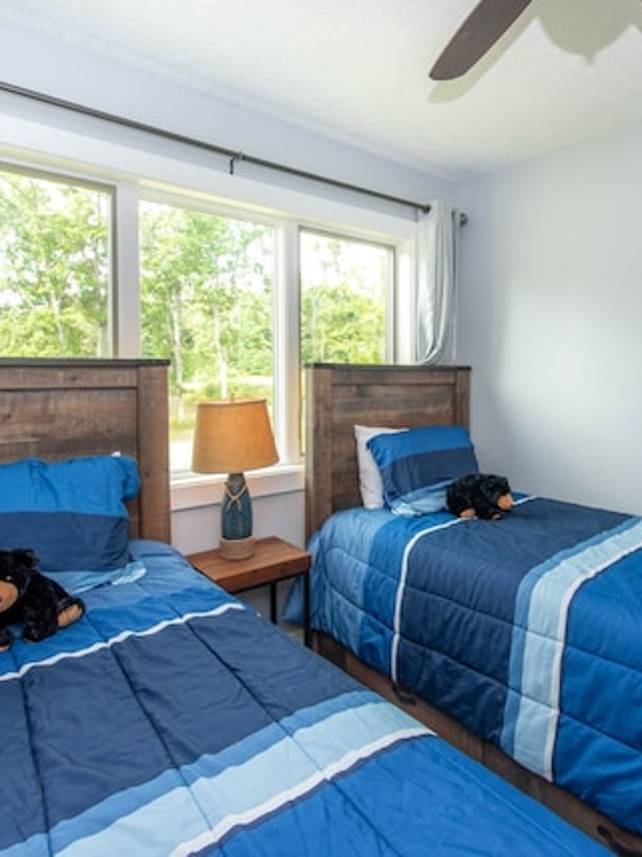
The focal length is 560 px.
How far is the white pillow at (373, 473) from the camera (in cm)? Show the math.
Edge pixels: (379, 426), (372, 509)
True size ≈ 39.3 cm
Apparent size = sqrt((379 - 372)^2 + (509 - 426)^2) = 83 px
Depth = focal length * true size / apparent size = 560 * 39.3 / 83 = 265.2 cm
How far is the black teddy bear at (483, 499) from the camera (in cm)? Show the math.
Edge pixels: (444, 496), (512, 496)
True size ≈ 29.0 cm
Apparent size = 512 - 444 = 68 px
Depth = focal length * true size / apparent size = 560 * 29.0 / 68 = 238.8 cm
